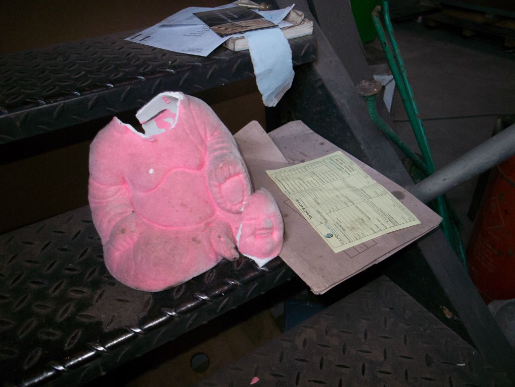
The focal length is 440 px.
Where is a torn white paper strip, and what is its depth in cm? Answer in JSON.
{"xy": [271, 63], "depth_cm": 71.1}
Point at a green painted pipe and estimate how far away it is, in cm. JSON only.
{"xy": [412, 113], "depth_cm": 101.7}
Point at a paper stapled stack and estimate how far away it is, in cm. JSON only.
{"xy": [325, 211], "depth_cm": 68.0}
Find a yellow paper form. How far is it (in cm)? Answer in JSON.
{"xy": [341, 200], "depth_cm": 69.8}
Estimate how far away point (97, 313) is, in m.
0.58
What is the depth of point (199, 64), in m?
0.66
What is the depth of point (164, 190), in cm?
57.7
